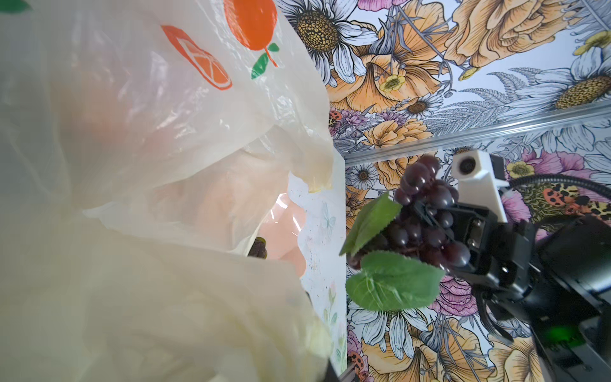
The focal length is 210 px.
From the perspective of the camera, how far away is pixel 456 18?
445 mm

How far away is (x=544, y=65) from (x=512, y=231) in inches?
23.93

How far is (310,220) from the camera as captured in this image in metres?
0.606

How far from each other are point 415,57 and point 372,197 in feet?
1.680

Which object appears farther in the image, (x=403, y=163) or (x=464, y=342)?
(x=403, y=163)

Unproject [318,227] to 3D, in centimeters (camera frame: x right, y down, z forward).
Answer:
(5.9, 12.0, 64.5)

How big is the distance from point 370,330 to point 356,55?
2.711 feet

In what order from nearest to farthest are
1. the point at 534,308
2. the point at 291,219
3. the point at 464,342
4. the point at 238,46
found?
the point at 238,46, the point at 534,308, the point at 291,219, the point at 464,342

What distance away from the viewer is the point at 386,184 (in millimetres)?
892

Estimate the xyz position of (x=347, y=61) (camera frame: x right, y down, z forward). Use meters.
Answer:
(0.126, -0.292, 0.547)

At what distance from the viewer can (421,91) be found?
2.048 ft

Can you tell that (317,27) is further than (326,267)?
No

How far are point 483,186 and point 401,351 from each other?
0.691m

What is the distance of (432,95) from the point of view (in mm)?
635

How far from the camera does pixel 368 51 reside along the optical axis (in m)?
0.520

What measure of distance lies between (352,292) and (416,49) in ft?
1.822

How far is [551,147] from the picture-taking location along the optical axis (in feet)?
2.166

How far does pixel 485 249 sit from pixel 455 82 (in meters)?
0.555

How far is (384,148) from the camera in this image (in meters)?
0.909

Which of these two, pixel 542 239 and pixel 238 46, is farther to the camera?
pixel 542 239

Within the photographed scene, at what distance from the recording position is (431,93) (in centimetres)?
62.9

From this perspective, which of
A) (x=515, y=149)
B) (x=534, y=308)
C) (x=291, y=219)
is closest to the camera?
(x=534, y=308)

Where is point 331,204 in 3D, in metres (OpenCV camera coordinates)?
(0.116, 0.066, 0.752)
